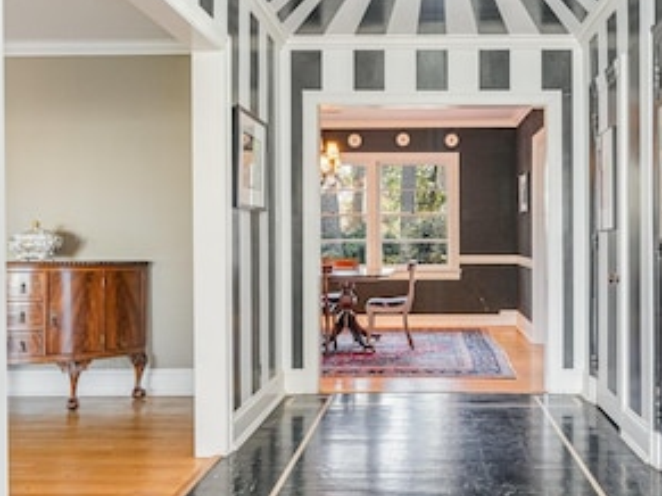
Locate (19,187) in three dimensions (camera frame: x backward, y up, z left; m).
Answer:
(-5.68, 0.44, 2.19)

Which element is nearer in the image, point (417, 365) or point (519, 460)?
point (519, 460)

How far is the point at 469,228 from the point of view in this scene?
9107mm

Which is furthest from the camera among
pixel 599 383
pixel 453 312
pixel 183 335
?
pixel 453 312

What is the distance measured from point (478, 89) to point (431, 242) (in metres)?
4.16

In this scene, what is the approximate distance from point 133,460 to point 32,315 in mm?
1504

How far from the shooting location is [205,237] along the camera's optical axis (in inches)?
154

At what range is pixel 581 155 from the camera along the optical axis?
5022 mm

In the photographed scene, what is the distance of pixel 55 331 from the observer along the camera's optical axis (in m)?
5.02

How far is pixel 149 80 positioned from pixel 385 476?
343 centimetres

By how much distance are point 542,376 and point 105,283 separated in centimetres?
334

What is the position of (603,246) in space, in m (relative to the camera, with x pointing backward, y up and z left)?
(-4.58, 0.01, -1.78)

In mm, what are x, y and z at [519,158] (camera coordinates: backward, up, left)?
(-8783, 1110, -2340)

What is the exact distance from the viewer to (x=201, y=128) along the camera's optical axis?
390 centimetres

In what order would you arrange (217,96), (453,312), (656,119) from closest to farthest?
(656,119) < (217,96) < (453,312)

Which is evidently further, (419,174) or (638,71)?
(419,174)

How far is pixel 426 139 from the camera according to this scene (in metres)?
9.13

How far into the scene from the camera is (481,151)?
29.7ft

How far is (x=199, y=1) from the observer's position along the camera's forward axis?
349 cm

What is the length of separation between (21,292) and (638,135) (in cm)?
390

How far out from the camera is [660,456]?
3347mm

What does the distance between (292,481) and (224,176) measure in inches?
61.1

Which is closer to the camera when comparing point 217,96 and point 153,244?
point 217,96
